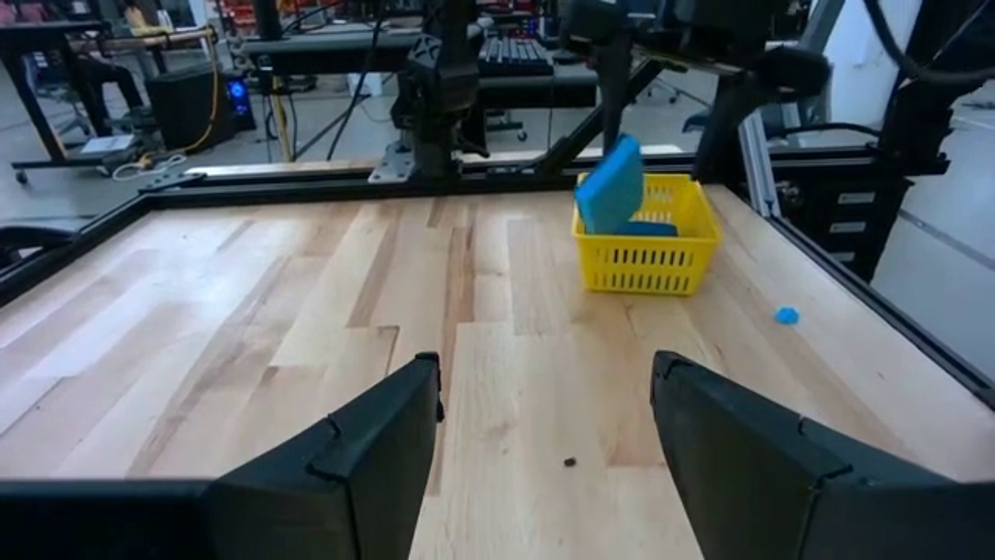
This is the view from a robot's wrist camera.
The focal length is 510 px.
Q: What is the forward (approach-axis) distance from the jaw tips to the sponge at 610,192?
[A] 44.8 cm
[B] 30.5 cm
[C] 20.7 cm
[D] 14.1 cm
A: [B]
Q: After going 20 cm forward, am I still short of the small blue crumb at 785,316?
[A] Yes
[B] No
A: [A]
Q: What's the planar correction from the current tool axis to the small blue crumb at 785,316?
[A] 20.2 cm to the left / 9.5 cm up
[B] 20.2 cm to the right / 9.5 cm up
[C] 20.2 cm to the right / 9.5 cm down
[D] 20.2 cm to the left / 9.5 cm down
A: [C]
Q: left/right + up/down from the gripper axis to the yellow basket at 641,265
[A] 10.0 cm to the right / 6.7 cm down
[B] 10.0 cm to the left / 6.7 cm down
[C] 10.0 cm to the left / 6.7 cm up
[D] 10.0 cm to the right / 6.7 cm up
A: [A]
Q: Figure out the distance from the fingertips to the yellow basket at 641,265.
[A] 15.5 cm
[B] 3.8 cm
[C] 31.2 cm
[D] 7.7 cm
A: [C]
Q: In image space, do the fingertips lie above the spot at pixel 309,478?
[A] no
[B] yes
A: [B]
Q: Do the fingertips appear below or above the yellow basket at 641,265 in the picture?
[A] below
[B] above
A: [A]
